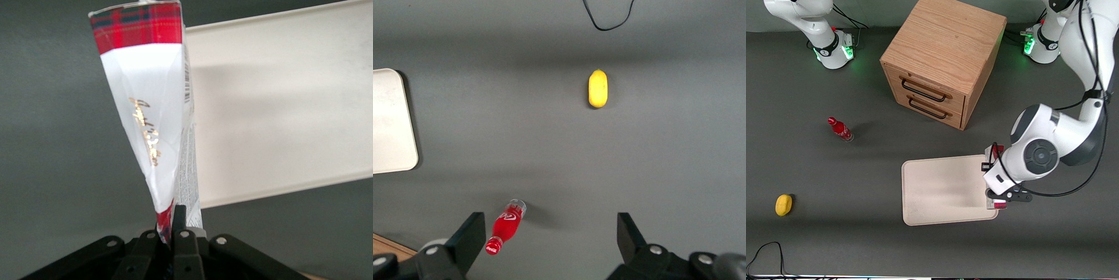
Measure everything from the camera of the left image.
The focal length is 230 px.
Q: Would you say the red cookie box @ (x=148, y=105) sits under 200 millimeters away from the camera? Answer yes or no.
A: yes
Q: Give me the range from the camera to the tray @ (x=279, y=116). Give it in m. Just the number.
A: 0.344
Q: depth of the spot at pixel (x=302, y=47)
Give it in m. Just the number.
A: 0.317
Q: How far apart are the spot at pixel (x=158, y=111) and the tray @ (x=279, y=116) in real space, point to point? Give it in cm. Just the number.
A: 28.0
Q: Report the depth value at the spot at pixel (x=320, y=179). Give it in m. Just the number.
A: 0.379
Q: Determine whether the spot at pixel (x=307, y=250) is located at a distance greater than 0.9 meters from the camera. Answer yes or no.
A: no
